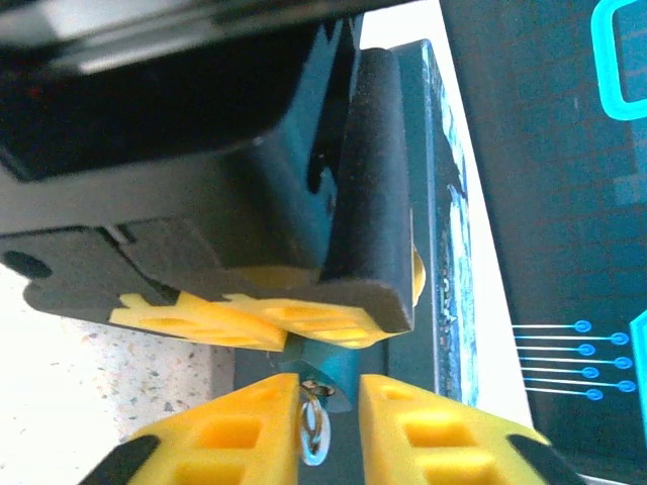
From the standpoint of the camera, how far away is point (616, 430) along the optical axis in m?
0.562

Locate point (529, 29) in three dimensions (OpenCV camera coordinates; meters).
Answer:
(0.235, -0.250, 0.451)

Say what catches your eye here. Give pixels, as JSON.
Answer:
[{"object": "key", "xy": [316, 429]}]

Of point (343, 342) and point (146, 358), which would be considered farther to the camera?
point (146, 358)

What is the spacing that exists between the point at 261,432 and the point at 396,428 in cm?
2.3

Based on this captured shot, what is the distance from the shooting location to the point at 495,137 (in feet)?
1.680

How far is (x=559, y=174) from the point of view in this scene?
0.488m

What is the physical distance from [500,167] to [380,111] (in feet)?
1.691

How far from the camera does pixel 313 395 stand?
3.83 inches

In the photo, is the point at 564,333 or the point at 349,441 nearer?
the point at 349,441

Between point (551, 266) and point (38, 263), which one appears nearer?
point (38, 263)

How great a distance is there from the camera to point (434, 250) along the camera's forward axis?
0.117m

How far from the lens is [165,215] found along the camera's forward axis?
3.3 centimetres

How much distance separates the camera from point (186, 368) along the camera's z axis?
0.161 meters

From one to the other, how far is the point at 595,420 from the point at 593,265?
247mm

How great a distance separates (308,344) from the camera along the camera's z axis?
0.298 ft

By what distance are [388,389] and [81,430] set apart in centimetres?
10.9

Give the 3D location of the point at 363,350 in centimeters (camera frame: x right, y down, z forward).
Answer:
(1.1, 3.1, 11.8)
